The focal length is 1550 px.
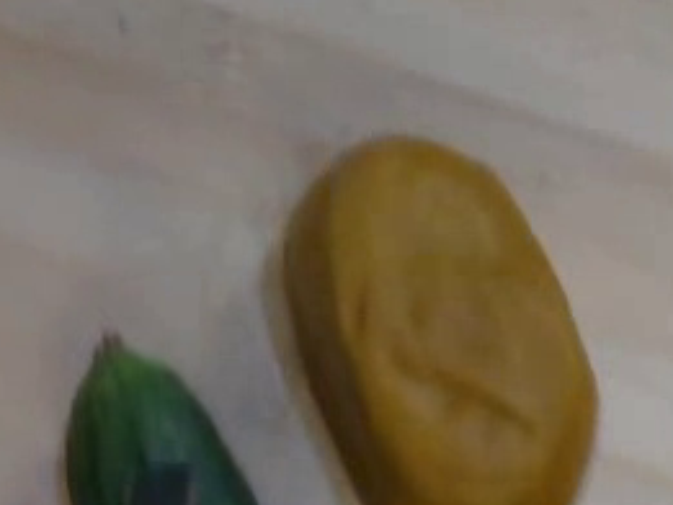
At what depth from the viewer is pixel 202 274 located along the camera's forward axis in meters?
0.37

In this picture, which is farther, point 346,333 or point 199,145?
point 199,145

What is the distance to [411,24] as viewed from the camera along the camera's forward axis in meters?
0.39

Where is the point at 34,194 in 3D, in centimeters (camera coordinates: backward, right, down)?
(-37.5, -7.3, -1.4)

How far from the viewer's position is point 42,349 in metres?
0.36

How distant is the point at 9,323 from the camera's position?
1.192 ft

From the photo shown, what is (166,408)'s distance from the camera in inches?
12.55

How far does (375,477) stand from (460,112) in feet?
0.35

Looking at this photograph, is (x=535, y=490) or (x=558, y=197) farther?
(x=558, y=197)

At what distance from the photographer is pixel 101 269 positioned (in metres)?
0.37

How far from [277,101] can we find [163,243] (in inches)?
1.82

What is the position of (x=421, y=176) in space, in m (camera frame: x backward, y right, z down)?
(-0.320, 0.017, -0.016)

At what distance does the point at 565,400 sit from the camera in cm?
30.7

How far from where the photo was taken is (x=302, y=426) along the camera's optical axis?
1.169 ft

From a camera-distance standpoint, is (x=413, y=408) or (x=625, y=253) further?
(x=625, y=253)

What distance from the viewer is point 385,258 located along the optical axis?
311 mm

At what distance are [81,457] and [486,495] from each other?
8.3 centimetres

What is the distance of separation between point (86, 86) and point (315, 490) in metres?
0.12

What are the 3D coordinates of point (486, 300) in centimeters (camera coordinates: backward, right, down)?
(-31.1, 3.0, 0.9)

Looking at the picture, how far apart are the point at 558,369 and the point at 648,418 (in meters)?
0.06

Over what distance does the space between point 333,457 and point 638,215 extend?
0.09 metres
